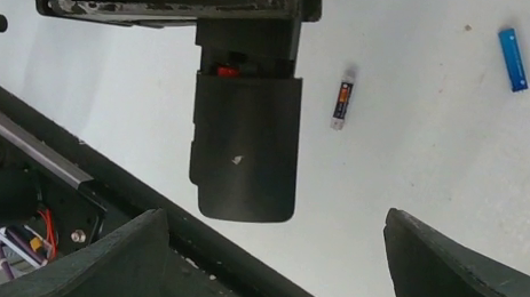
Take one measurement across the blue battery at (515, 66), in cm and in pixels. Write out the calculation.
True span: about 4.2 cm
Endpoints: (506, 30), (521, 90)
Apparent span = sqrt((521 - 506)^2 + (90 - 30)^2) = 62 px
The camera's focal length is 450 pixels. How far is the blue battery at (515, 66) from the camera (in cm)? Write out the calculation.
Distance from the camera = focal length * true span / apparent span = 450 * 4.2 / 62 = 30.5 cm
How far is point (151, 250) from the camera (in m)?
0.133
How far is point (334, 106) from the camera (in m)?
0.361
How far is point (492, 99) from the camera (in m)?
0.318
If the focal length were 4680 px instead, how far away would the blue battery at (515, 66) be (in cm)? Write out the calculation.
Distance from the camera = focal length * true span / apparent span = 4680 * 4.2 / 62 = 317.0 cm
